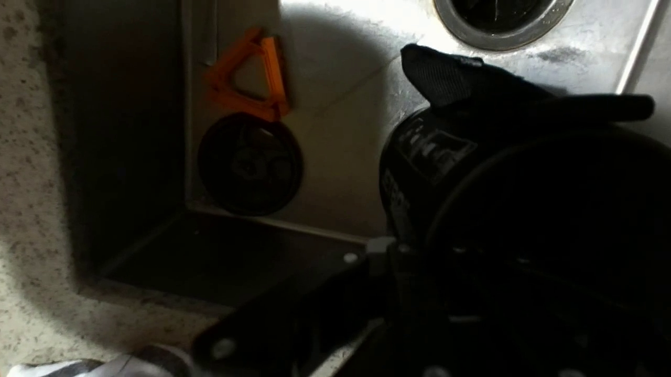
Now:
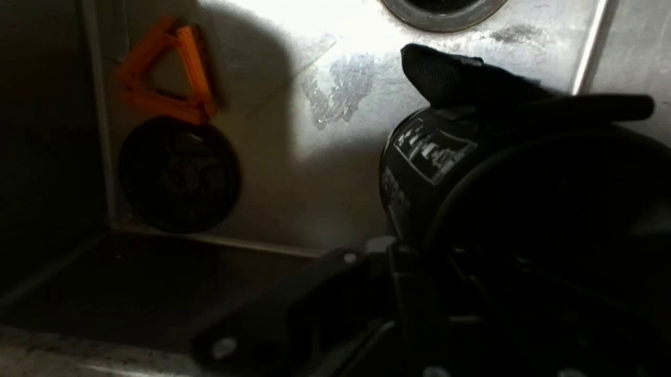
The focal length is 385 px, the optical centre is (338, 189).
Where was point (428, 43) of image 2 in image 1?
[480, 59]
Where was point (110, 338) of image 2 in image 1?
[205, 297]
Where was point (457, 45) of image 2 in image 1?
[507, 62]
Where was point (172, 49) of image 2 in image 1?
[255, 56]
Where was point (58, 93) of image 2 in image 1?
[160, 91]
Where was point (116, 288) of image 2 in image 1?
[200, 258]
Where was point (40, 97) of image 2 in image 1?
[148, 93]
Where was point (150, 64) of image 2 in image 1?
[234, 68]
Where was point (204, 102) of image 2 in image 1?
[279, 103]
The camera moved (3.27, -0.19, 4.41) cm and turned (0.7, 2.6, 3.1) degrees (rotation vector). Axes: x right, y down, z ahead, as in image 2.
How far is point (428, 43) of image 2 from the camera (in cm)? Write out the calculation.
In image 1: (480, 59)
Lens distortion: small
Corrected for the turn = (480, 59) rotated by (-0.7, -2.6, -3.1) degrees = (453, 59)
Parallax in x = 453 - 428 = 25 px
Pixels from centre = 453 - 338 = 115 px
Depth = (focal length * move right - pixels from centre * move ahead) / parallax = (385 * 3.27 - 115 * 4.41) / 25 = (1258.95 - 507.15) / 25 = 751.8 / 25 = 30.1 cm
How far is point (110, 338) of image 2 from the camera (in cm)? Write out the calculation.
In image 1: (205, 297)
Lens distortion: small
Corrected for the turn = (205, 297) rotated by (-0.7, -2.6, -3.1) degrees = (191, 312)
Parallax in x = 191 - 110 = 81 px
Pixels from centre = 191 - 338 = -147 px
Depth = (focal length * move right - pixels from centre * move ahead) / parallax = (385 * 3.27 - (-147) * 4.41) / 81 = (1258.95 - (-648.27)) / 81 = 1907.22 / 81 = 23.5 cm
